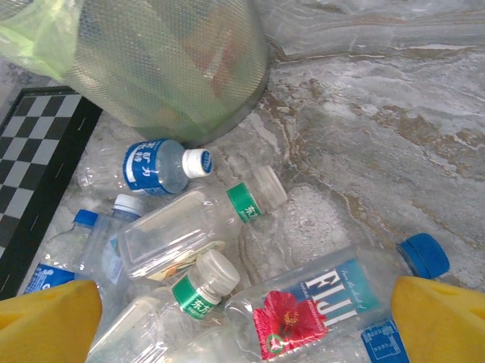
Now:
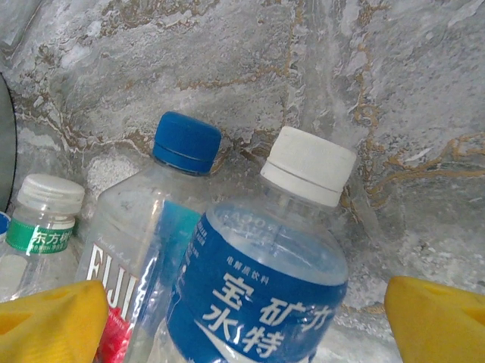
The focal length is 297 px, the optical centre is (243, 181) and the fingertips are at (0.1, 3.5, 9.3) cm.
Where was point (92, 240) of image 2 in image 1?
[333, 266]
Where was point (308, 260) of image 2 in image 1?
out of view
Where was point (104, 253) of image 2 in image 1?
[339, 281]
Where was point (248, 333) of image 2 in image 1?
out of view
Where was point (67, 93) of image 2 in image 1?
[314, 126]
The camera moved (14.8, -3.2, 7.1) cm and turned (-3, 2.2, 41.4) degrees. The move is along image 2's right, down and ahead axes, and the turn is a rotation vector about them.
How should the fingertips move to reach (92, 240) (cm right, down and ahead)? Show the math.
Same point in image 1: (333, 266)
Lens distortion: small
Corrected for the turn = (333, 266) rotated by (3, -2.2, -41.4) degrees = (349, 175)
Shift in x = 349 - 92 = 257 px
Pixels from centre = 349 - 243 = 106 px
Depth = (focal length × move right - pixels from centre × move ahead) / shift = (297 × 14.8 - 106 × 7.1) / 257 = (4395.6 - 752.6) / 257 = 3643 / 257 = 14.2 cm
Right of the camera = (x - centre x) × depth / focal length = (92 - 243) × 14.2 / 297 = -7.2 cm
Down from the camera = (y - centre y) × depth / focal length = (240 - 181) × 14.2 / 297 = 2.8 cm
Offset = (right, down, depth) - fingertips = (-7.2, 2.8, 14.2) - (0.1, 3.5, 9.3) = (-7.3, -0.7, 4.9) cm
Is that point where the fingertips would close? no
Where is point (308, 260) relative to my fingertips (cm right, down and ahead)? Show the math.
Same point in image 1: out of view, so can't triangulate
Estimated depth ≈ 9.3 cm
Right of the camera = (x - centre x) × depth / focal length = (308 - 243) × 9.3 / 297 = 2.0 cm
Down from the camera = (y - centre y) × depth / focal length = (260 - 181) × 9.3 / 297 = 2.5 cm
Offset = (right, down, depth) - fingertips = (2.0, 2.5, 9.3) - (0.1, 3.5, 9.3) = (1.9, -1.0, 0.0) cm
Is that point where the fingertips would close? yes
